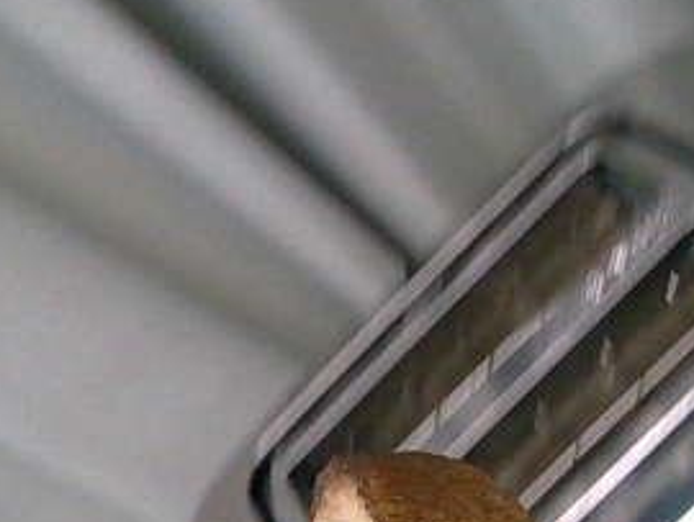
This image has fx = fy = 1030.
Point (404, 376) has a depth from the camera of 34cm.
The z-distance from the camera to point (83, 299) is 40cm.
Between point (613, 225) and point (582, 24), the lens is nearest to point (613, 225).
